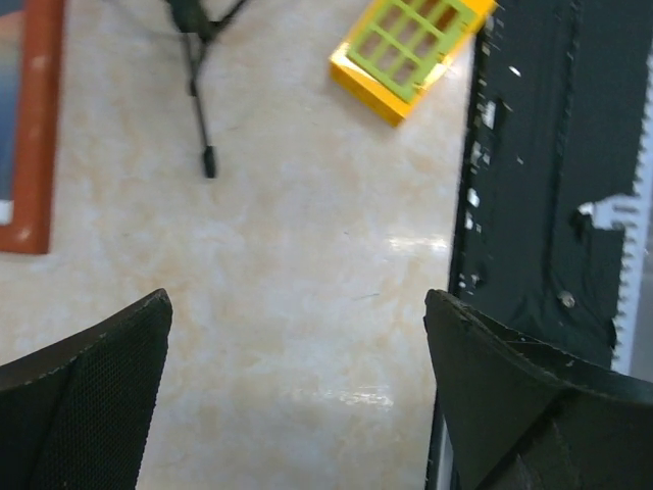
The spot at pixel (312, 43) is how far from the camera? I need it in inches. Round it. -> approx. 13 in
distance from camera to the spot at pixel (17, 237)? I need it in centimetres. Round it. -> approx. 30 cm
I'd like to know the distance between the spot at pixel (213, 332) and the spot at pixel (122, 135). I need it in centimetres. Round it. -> approx. 16 cm
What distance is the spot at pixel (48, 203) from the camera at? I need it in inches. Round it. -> approx. 12 in
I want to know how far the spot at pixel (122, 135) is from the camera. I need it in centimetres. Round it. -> approx. 32 cm
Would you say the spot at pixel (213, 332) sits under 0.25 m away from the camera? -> no
